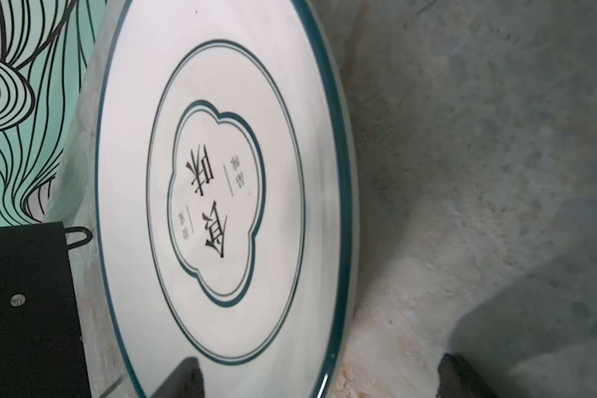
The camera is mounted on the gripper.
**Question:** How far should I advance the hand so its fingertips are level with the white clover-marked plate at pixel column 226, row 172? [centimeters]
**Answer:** 7.7 cm

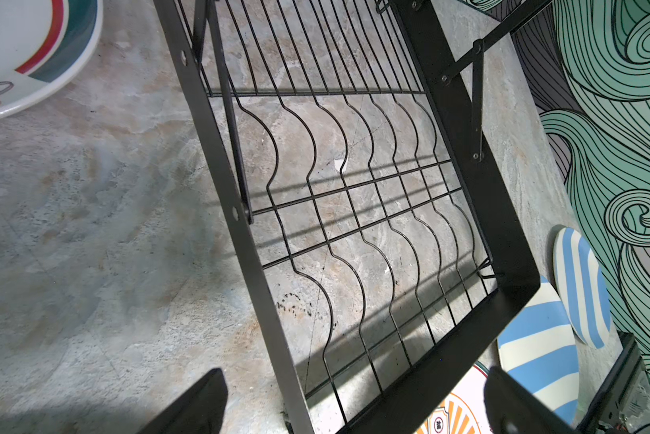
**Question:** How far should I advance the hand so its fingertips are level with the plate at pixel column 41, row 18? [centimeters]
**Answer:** 14.2 cm

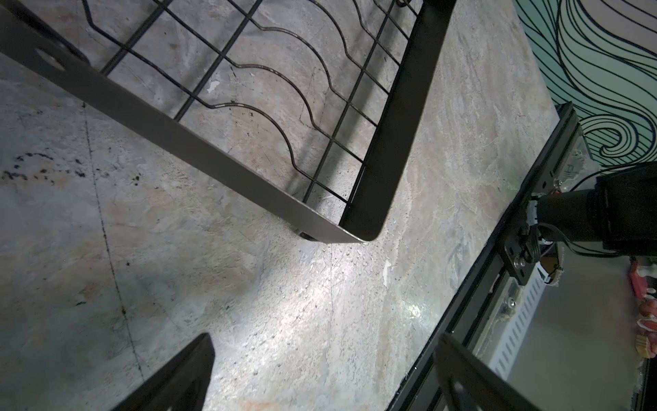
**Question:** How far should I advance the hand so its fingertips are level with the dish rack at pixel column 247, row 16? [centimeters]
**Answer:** 15.3 cm

